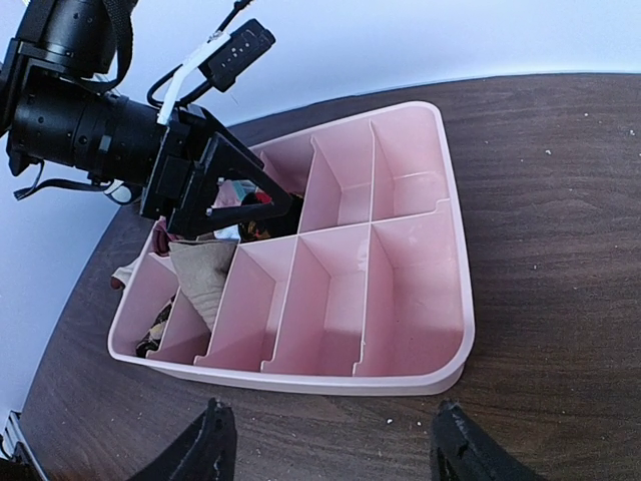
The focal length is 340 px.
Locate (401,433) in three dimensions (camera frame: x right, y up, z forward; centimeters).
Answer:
(5.3, -13.7, 20.8)

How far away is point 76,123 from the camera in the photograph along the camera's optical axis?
16.3cm

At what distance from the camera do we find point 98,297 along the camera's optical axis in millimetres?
484

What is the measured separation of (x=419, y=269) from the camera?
0.906 ft

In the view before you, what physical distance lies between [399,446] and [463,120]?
0.345 metres

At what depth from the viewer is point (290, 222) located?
290 mm

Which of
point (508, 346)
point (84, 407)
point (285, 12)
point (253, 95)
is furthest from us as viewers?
point (253, 95)

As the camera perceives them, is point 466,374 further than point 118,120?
Yes

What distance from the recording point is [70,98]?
0.158 meters

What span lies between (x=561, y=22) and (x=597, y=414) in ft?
1.457

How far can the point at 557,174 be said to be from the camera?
0.269m

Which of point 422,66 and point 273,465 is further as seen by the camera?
point 422,66

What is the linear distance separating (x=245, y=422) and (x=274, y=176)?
24.8cm

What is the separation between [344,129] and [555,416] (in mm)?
295

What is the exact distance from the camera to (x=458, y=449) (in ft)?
0.230

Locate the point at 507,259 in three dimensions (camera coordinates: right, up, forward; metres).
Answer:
(0.148, -0.017, 0.250)

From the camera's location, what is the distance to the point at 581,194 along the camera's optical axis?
24.6 centimetres

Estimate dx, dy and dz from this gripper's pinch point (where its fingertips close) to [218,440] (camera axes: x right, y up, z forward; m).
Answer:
(-0.032, -0.003, -0.010)

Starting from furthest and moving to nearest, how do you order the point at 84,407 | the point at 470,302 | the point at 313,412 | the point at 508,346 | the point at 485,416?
1. the point at 84,407
2. the point at 313,412
3. the point at 508,346
4. the point at 485,416
5. the point at 470,302

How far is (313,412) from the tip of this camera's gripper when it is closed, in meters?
0.172

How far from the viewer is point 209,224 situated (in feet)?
0.684

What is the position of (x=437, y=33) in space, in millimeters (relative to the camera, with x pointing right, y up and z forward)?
(153, 280, 390)

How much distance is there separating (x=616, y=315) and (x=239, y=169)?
286mm

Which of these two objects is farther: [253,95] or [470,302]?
[253,95]

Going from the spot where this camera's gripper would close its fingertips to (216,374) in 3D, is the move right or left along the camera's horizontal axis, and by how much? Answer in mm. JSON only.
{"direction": "left", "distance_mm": 70}

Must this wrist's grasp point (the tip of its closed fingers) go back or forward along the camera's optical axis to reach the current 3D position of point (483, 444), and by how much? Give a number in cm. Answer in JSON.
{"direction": "back", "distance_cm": 2.9}

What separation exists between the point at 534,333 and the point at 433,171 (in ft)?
0.610
